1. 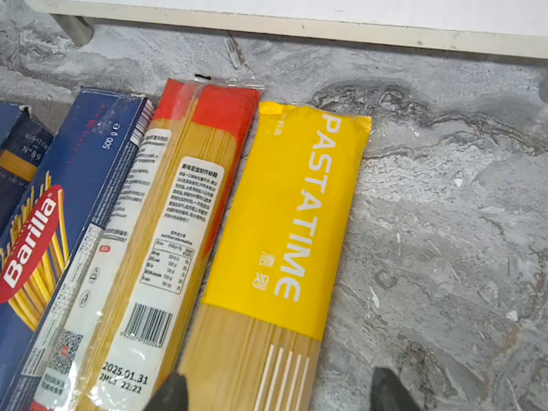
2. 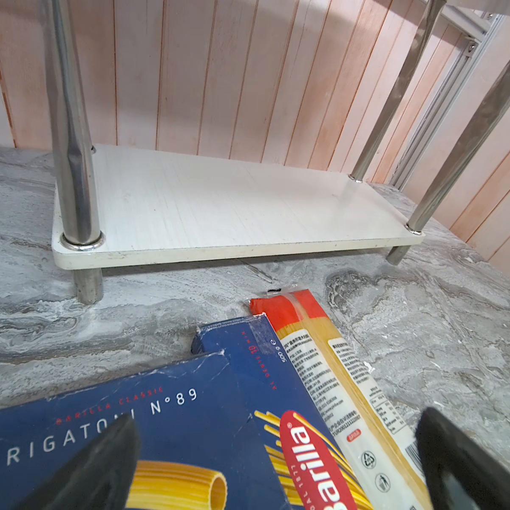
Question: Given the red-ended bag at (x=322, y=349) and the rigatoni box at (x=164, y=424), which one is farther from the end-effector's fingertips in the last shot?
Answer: the red-ended bag

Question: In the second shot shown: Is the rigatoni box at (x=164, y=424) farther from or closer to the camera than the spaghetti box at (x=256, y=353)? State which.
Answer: closer

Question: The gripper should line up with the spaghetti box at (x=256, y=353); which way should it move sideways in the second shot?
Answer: left

